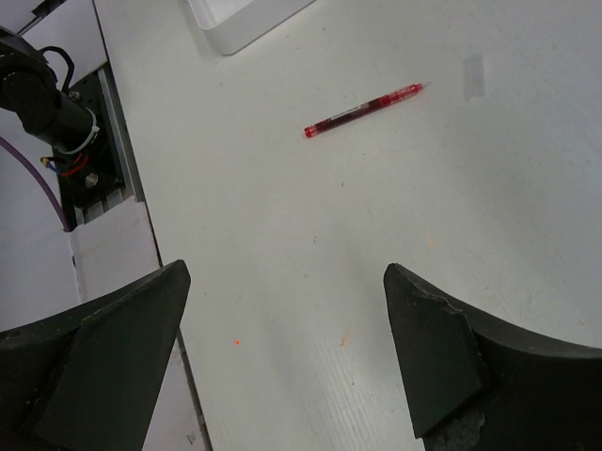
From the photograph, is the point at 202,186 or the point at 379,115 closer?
the point at 379,115

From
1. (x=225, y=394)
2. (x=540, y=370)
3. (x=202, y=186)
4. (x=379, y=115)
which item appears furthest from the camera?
(x=202, y=186)

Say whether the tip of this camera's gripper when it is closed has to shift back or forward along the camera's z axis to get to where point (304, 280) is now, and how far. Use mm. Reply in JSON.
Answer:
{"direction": "forward", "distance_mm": 176}

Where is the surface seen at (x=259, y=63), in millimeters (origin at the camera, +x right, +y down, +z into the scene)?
(-48, -191, 417)

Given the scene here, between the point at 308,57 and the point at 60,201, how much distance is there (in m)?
0.359

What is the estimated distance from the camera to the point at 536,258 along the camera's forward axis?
26.9cm

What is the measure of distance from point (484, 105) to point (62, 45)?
61.1 centimetres

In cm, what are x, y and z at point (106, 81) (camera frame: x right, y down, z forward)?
(-27.0, -20.8, 50.5)

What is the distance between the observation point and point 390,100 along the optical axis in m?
0.342

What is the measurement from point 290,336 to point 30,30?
68.3cm

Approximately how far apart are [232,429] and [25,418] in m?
0.277

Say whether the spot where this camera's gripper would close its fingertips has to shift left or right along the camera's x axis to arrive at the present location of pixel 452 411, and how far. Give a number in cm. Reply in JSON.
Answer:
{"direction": "right", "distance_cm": 4.2}

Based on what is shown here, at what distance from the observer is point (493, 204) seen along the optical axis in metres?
0.290

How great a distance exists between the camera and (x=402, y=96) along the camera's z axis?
1.115ft

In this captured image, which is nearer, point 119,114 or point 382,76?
point 382,76

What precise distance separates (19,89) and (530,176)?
18.84 inches

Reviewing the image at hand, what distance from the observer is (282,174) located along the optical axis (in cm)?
36.4

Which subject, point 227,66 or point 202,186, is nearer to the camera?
point 202,186

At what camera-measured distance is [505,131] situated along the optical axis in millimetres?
302

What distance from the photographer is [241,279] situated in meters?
0.346

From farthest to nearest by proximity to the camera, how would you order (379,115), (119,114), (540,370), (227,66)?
(119,114) > (227,66) > (379,115) > (540,370)

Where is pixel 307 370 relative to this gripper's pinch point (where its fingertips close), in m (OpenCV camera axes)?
(0.011, 0.098, 0.152)

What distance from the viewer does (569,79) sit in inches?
11.68

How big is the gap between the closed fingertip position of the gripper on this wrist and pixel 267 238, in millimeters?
202

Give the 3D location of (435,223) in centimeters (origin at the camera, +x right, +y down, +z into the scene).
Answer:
(10.9, -0.6, 30.1)

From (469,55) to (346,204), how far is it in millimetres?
176

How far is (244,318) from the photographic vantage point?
0.334 metres
